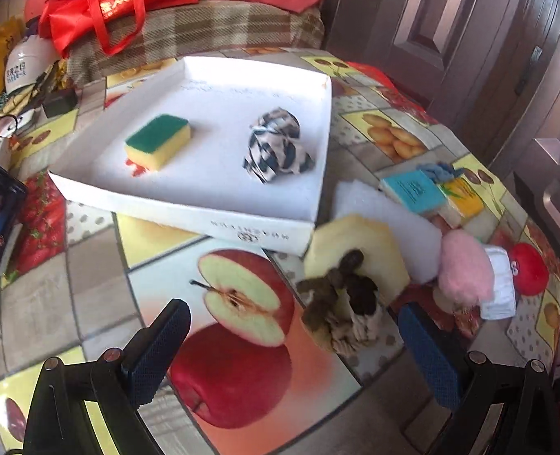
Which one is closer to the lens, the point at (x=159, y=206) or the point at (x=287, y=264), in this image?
point at (x=159, y=206)

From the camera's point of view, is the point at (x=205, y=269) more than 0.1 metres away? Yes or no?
yes

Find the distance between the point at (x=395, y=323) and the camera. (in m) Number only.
0.165

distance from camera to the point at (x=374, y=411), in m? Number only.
0.124

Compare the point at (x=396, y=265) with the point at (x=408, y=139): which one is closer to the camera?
point at (x=396, y=265)

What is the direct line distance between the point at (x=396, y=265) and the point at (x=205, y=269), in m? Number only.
0.126

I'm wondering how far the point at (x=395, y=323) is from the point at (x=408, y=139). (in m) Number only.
0.286

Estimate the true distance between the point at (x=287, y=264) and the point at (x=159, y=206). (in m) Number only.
0.099

